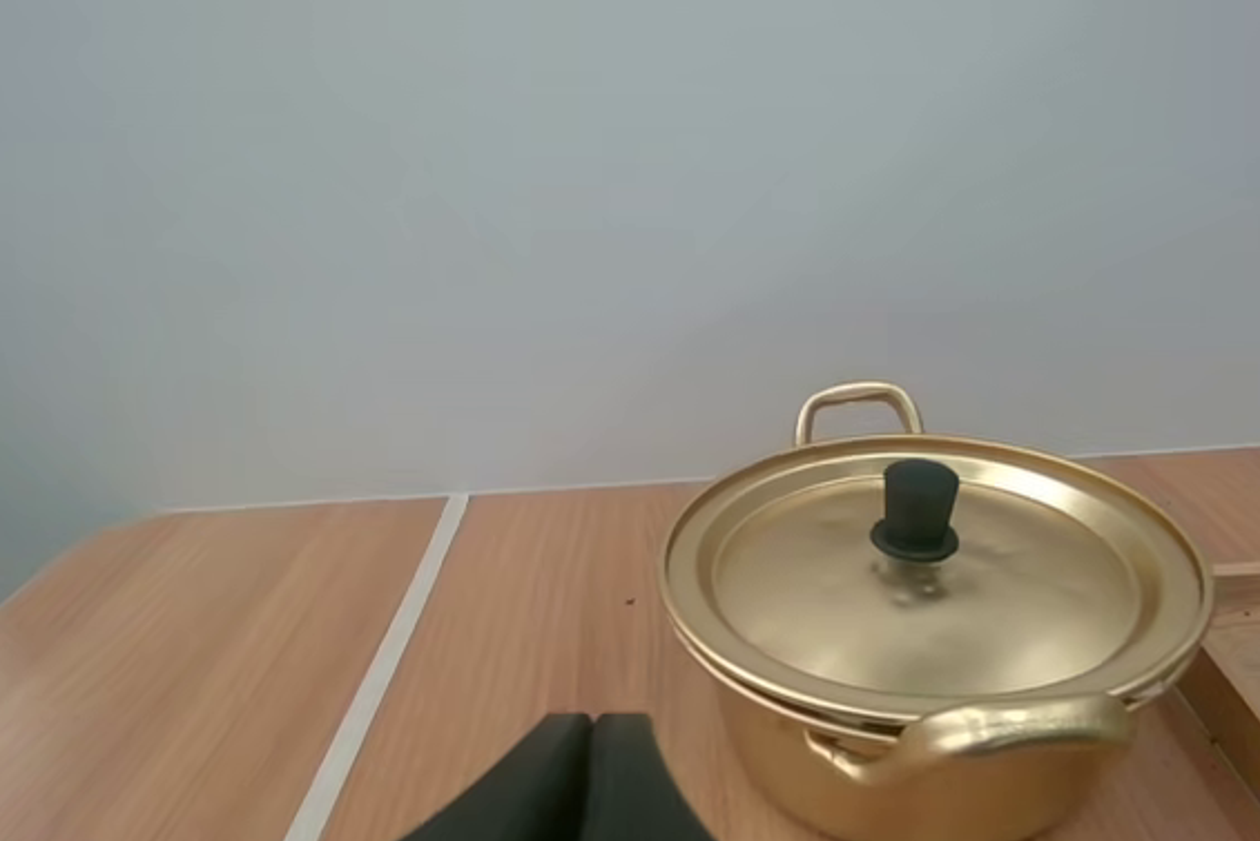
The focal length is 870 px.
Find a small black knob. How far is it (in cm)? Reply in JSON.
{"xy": [919, 509], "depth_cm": 26.6}
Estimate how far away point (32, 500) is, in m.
0.511
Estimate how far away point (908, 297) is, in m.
0.445
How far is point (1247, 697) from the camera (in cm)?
28.3
